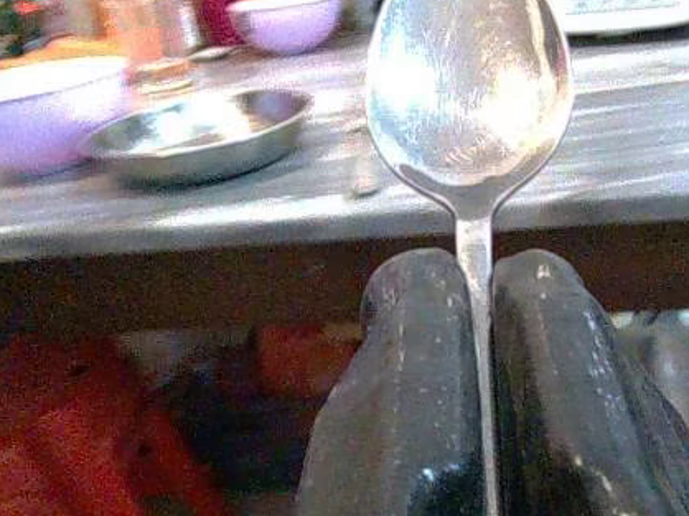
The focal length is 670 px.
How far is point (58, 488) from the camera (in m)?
0.671
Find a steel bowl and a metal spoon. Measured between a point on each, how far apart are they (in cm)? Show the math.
Steel bowl: at (149, 137), depth ≈ 49.8 cm
Metal spoon: at (468, 56), depth ≈ 12.3 cm
Difference across the image ≈ 22.7 cm
Depth difference = 49.8 - 12.3 = 37.5 cm
Distance = sqrt(difference across the image^2 + depth difference^2) = sqrt(22.7^2 + 37.5^2) = 43.8 cm
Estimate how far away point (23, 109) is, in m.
0.448
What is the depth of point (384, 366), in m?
0.069
